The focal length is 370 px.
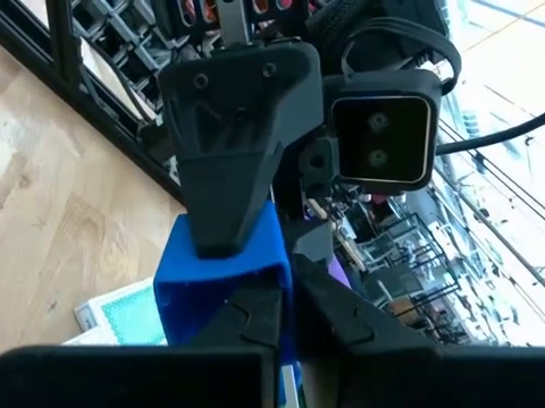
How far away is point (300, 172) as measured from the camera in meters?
0.176

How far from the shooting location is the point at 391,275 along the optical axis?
13.359 feet

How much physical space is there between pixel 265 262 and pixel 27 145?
326 mm

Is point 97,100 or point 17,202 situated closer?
point 17,202

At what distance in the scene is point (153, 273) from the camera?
0.389 m

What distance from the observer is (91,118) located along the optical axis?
0.423 meters

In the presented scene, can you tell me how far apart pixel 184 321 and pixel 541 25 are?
4.828 m

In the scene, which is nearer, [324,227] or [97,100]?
[324,227]

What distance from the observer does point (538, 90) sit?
12.581 feet

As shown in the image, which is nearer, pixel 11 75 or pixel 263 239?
pixel 263 239

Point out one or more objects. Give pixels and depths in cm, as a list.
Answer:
- brick (261, 241): 9.6 cm

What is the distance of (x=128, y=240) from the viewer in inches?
14.95

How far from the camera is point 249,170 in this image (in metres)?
0.108

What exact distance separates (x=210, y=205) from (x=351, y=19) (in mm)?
156

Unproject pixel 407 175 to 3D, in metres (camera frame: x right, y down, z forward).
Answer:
(0.063, -0.014, 0.179)

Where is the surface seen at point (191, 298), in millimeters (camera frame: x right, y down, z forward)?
(-20, 23, 89)

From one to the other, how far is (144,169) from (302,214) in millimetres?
358

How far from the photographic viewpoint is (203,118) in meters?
0.130
